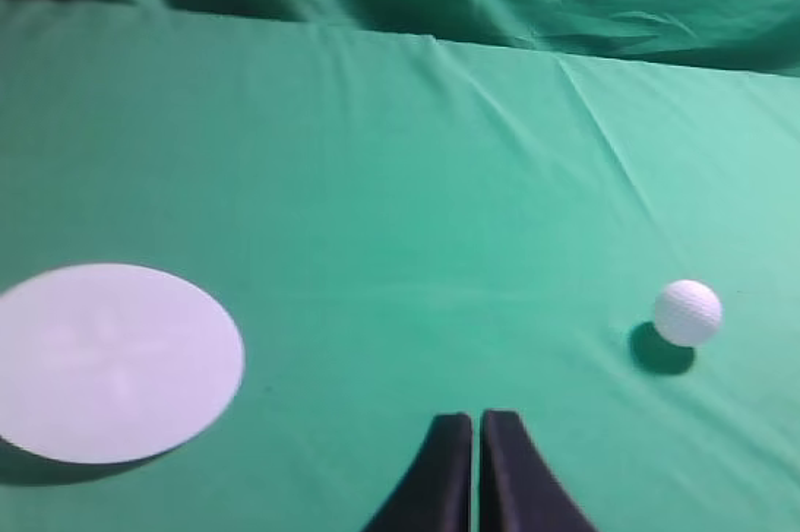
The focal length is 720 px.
Q: Tell me how much farther the gripper must advance to line up with the white round plate at pixel [122, 357]. In m, please. Just the number.
A: 0.209
Q: Project the fingertip-to-ball at pixel [688, 310] vector onto the approach axis: how long is it? In m, please. Just the number.
A: 0.288
Q: The gripper needs to line up with the ball at pixel [688, 310]; what side-to-side move does that take? In m, please. Just the number. Count right as positive.
A: 0.125
Q: Which way should the end effector shift to line up with the white round plate at pixel [122, 357], left or right?
A: left
